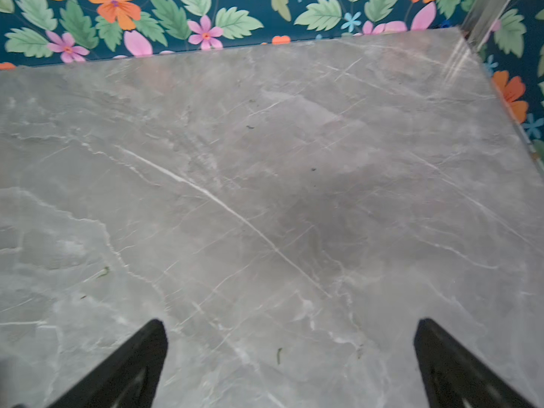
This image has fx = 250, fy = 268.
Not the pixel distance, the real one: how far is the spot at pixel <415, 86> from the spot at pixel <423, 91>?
0.5 in
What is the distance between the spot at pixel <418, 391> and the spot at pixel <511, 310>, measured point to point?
4.6 in
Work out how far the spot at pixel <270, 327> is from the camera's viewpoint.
10.1 in
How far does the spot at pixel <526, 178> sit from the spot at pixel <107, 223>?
19.9 in
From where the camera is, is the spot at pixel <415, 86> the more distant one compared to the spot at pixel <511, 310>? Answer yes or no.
yes
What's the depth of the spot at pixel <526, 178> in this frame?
11.3 in
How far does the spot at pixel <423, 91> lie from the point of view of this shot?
13.8 in
